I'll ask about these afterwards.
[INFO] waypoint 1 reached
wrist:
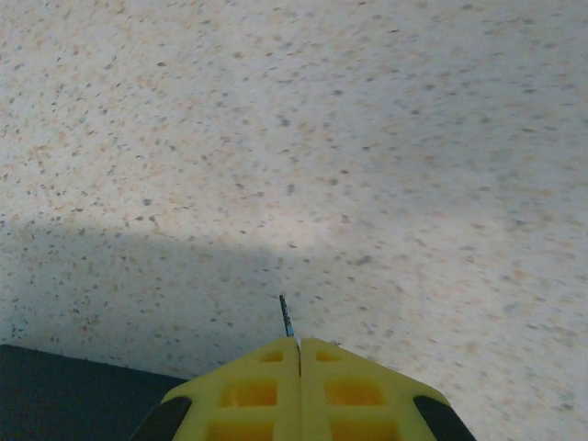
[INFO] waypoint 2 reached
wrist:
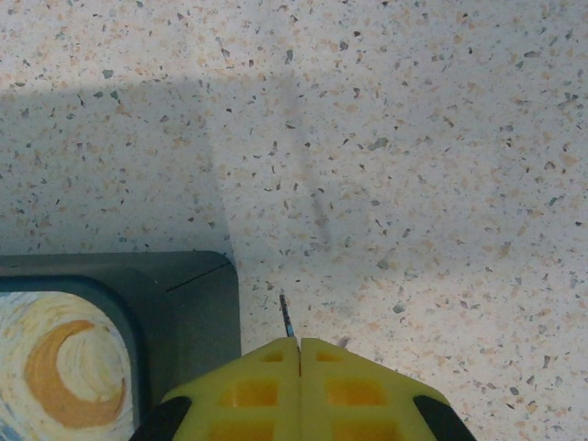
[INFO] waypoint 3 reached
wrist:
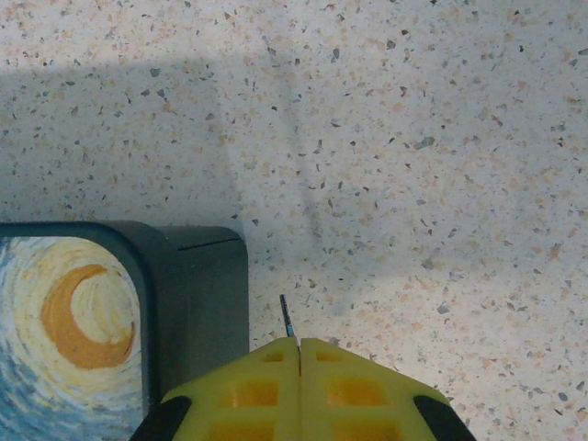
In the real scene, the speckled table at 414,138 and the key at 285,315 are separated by 8cm, point to point.
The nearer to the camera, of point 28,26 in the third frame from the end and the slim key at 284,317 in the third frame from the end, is the slim key at 284,317 in the third frame from the end.
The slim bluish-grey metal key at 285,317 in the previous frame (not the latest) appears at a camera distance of 14cm.
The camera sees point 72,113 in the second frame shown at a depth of 14cm.
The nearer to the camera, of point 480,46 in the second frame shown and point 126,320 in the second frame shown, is point 126,320 in the second frame shown.
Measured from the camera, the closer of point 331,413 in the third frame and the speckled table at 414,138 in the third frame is point 331,413 in the third frame.
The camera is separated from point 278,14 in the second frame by 13cm.
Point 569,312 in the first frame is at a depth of 15cm.
